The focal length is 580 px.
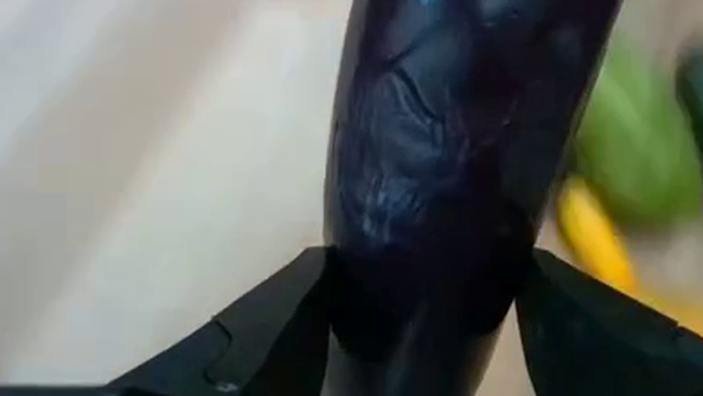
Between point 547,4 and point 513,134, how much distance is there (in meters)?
0.018

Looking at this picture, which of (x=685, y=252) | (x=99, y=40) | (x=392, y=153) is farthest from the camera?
(x=685, y=252)

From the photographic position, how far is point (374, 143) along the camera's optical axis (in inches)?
3.34

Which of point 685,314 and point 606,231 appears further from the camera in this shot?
point 606,231

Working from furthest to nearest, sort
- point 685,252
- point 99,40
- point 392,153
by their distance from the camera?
1. point 685,252
2. point 99,40
3. point 392,153

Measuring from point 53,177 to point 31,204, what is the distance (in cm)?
1.2

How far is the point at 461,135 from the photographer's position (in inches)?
3.16

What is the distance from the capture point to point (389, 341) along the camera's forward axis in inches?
3.66

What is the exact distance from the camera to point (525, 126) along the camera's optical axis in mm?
81

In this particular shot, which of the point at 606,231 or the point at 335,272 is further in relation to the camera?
the point at 606,231

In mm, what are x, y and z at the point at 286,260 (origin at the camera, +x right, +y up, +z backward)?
(-25, -24, -231)

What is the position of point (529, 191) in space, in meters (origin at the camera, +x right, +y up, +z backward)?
(0.026, 0.001, -0.086)

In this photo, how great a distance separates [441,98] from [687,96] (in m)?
0.242

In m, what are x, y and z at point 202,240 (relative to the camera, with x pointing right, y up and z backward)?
(-0.057, -0.016, -0.226)

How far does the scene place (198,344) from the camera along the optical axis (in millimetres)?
71

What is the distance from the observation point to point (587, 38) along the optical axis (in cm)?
7.8

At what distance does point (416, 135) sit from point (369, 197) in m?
0.012

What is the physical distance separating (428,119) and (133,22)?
204 millimetres

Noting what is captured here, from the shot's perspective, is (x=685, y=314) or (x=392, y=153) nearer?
(x=392, y=153)

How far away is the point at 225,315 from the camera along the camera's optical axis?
7.8 centimetres

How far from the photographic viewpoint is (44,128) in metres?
0.225

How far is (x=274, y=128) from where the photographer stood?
245 mm

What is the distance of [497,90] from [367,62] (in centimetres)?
1.9
